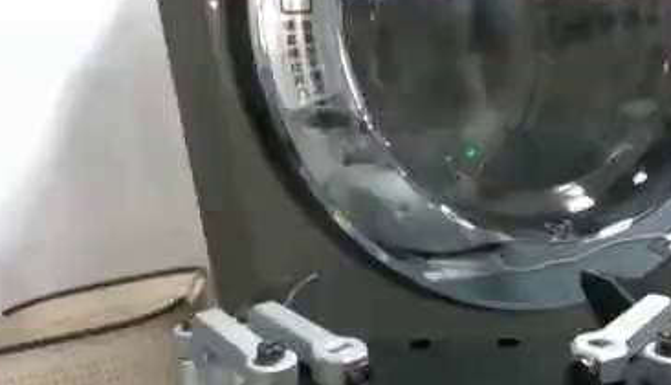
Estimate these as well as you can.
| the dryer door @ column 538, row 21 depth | 59.4 cm |
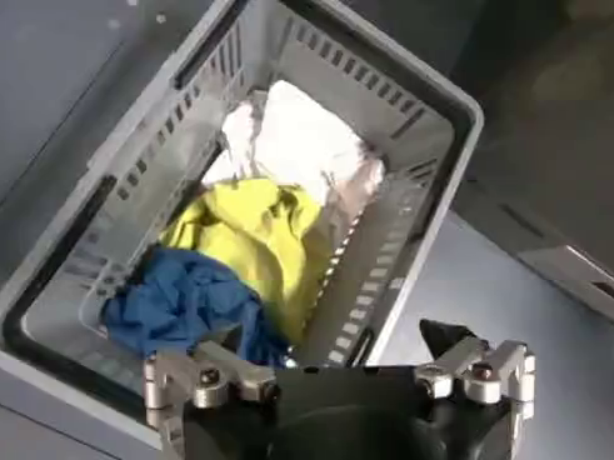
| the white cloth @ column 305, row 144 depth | 55.4 cm |
